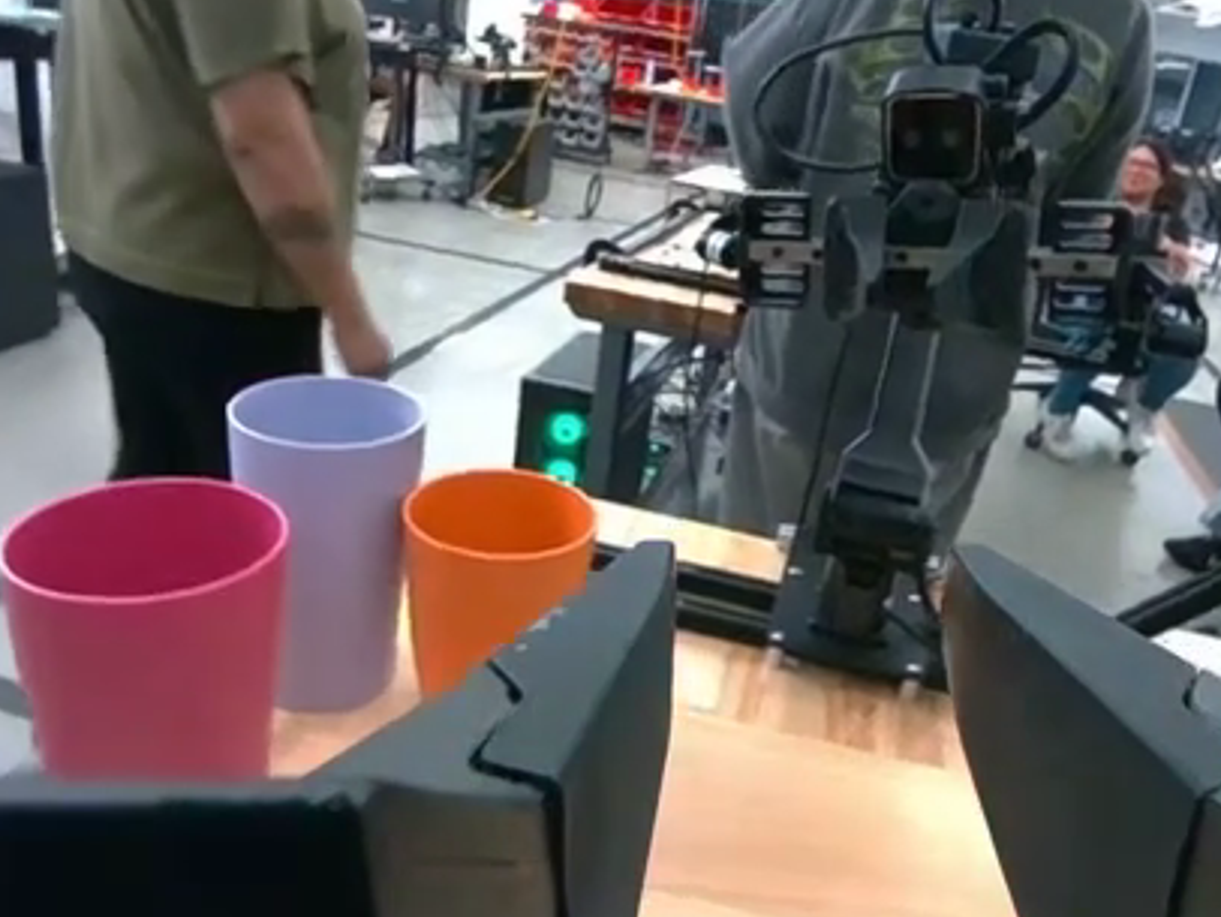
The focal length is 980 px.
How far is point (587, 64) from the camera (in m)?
5.231
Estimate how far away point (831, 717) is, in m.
0.713
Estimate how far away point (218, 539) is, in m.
0.327
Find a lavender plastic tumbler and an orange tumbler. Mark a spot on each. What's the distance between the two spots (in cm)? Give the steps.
Lavender plastic tumbler: at (359, 416), depth ≈ 42.4 cm
Orange tumbler: at (500, 524), depth ≈ 42.9 cm
Difference across the image ≈ 7.7 cm
Depth difference = 42.9 - 42.4 = 0.5 cm
Straight-line distance = √(difference across the image² + depth difference²) = √(7.7² + 0.5²) = 7.7 cm
